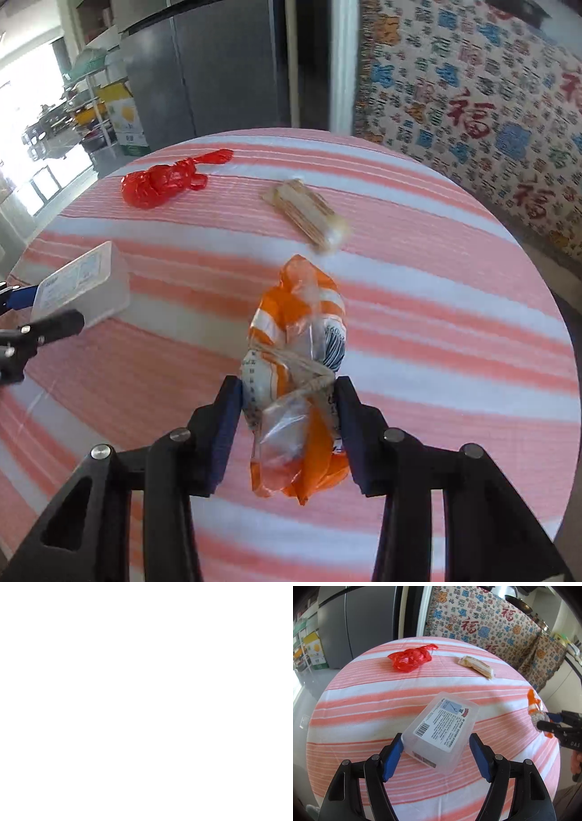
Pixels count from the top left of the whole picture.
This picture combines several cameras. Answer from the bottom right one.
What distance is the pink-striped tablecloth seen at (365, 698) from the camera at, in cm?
14.1 cm
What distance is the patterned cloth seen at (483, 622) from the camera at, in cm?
55.0 cm
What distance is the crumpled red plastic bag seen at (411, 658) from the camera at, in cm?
18.1 cm
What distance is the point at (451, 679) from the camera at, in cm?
20.5 cm
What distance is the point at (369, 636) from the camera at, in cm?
58.1 cm
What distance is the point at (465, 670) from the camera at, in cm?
23.6 cm
